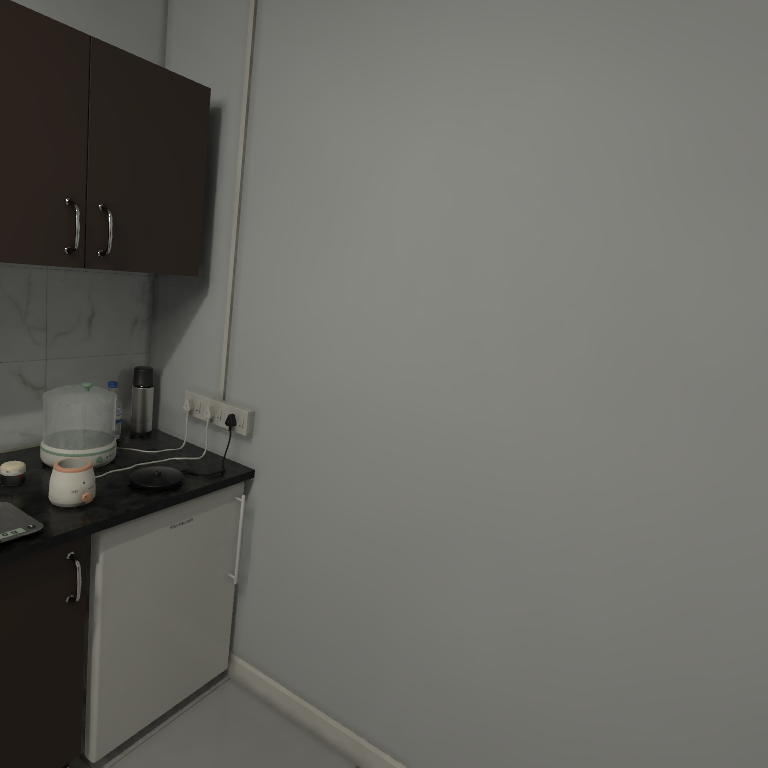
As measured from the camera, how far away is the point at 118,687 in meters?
1.68

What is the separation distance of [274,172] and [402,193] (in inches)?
19.17

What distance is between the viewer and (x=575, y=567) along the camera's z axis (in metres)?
1.40

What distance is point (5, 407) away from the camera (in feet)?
5.86

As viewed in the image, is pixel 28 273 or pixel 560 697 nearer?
pixel 560 697

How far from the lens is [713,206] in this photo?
3.828 feet

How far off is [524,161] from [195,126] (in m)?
1.05

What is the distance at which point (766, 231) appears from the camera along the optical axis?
44.26 inches

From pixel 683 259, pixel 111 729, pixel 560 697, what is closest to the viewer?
pixel 683 259

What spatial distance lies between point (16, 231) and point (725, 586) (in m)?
1.89

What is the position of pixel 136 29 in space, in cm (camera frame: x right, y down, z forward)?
(-83.7, -119.9, 186.8)

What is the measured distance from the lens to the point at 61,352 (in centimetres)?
189.9

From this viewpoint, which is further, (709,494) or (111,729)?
(111,729)

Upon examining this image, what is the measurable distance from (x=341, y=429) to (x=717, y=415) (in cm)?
101.9

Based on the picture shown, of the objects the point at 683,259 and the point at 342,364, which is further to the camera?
the point at 342,364

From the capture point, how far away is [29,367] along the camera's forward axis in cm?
182.1

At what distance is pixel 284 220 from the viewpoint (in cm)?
177.3

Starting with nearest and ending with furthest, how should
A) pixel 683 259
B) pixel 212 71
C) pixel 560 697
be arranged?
pixel 683 259, pixel 560 697, pixel 212 71

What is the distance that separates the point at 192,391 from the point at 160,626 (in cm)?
80.4

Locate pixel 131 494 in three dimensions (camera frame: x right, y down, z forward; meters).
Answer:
(-0.753, 0.330, 1.648)

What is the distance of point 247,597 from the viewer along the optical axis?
2055mm

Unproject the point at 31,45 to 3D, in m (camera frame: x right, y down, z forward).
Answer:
(-0.845, -0.812, 1.324)

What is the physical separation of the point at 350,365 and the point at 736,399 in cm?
100.5
